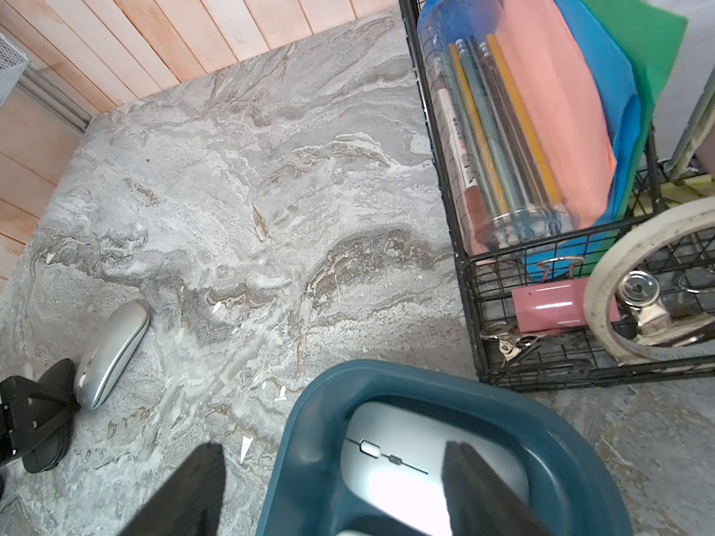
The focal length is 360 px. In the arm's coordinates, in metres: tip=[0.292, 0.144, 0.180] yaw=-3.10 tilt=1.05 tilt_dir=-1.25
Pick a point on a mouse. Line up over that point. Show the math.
Mouse: at (394, 444)
Spot straight below the gripper: (443, 470)
Gap right in the image ≈ -0.027 m
Gap up in the image ≈ 0.013 m
Image right, in the arm's axes = (cos(yaw), sin(yaw)) = (cos(-3.10), sin(-3.10)) = (-0.999, -0.042)
Image up, in the arm's axes = (-sin(yaw), cos(yaw)) = (0.042, -0.999)
Move = gap right × image right + gap up × image up = -0.027 × (-0.999, -0.042) + 0.013 × (0.042, -0.999) = (0.028, -0.012) m
New position = tip + move = (0.292, 0.144) + (0.028, -0.012) = (0.320, 0.132) m
Length of the move = √(0.028² + (-0.012)²) = 0.030 m
Lined up before the move (within 0.02 m)? 0.030 ≥ 0.02, so no
